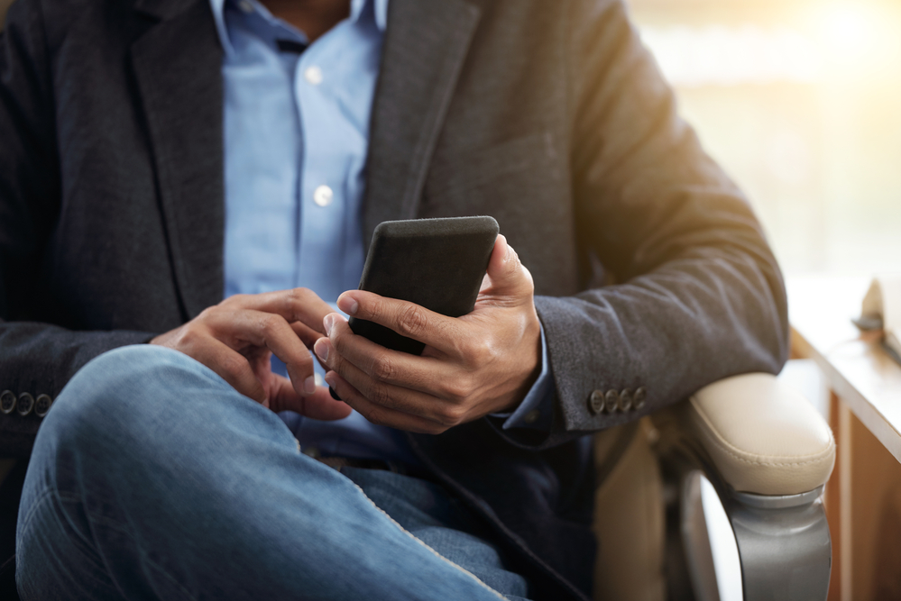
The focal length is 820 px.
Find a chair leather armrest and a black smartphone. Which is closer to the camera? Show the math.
Chair leather armrest: at (761, 434), depth ≈ 54.7 cm
Black smartphone: at (427, 268), depth ≈ 47.9 cm
Compare the depths: 47.9 < 54.7
Closer: black smartphone
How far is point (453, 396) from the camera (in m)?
0.531
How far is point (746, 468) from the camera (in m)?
0.540
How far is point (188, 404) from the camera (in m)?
0.452
